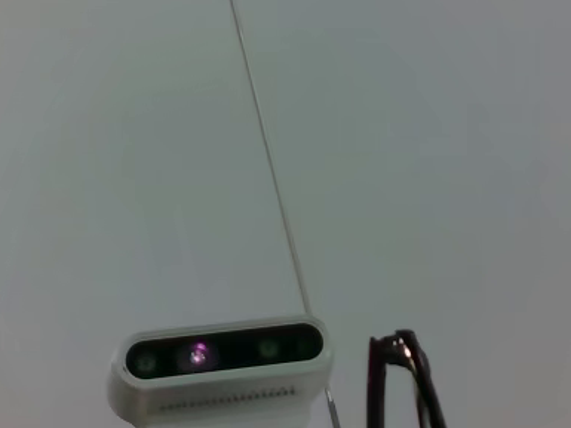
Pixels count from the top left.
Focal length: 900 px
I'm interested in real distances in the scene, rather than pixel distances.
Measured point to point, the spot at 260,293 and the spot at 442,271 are 6.2 inches apart.
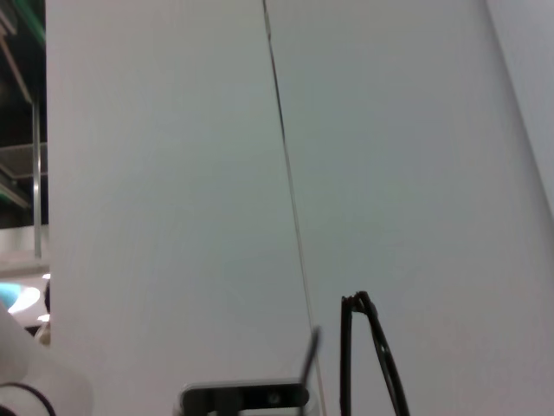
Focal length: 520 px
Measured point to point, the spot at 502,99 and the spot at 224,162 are 18.0 inches apart.
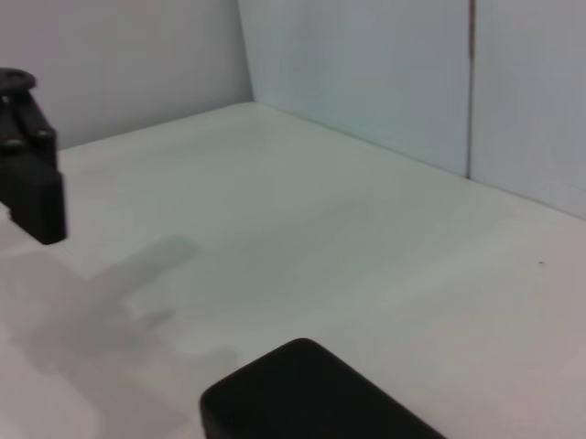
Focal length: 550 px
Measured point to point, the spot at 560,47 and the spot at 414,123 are 6.7 inches apart.
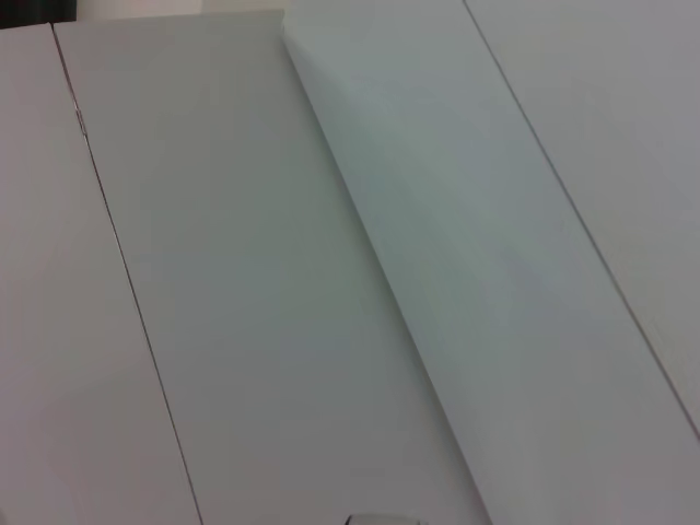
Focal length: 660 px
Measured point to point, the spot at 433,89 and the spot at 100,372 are 22.3 inches apart.
